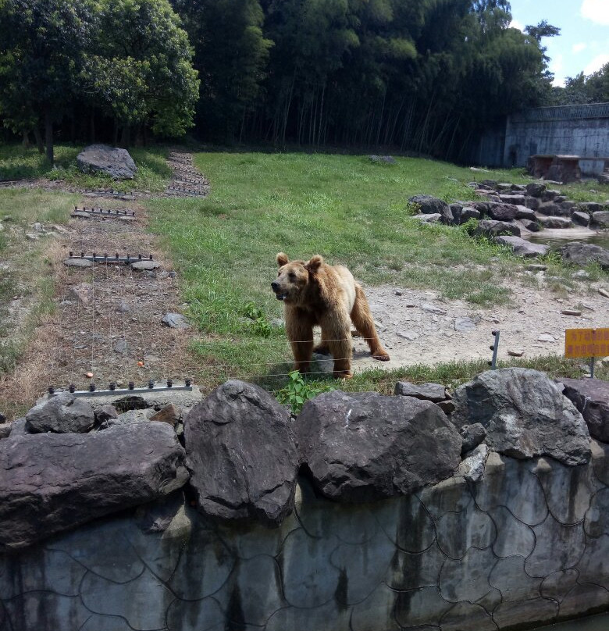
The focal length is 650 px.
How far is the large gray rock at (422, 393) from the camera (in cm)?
469.1
